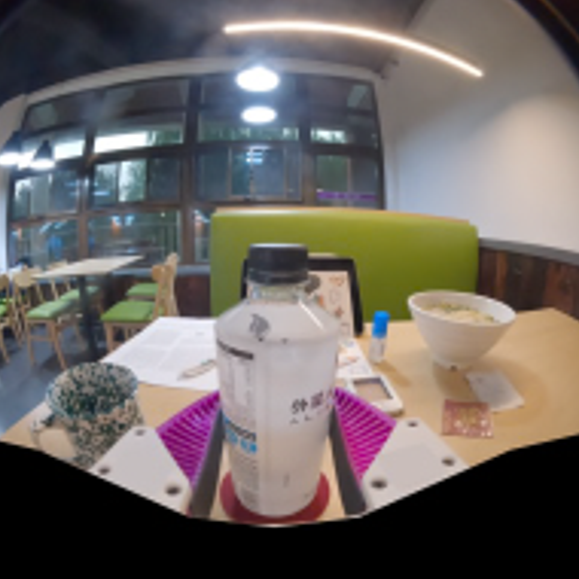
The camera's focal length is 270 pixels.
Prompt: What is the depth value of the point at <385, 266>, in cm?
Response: About 118cm.

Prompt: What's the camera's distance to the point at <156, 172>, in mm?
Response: About 2526mm.

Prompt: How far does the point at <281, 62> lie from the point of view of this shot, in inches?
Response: About 82in.

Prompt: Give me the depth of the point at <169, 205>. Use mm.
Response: About 2639mm.

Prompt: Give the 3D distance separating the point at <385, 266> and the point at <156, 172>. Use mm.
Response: About 2651mm.

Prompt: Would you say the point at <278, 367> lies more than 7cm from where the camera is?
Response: Yes.

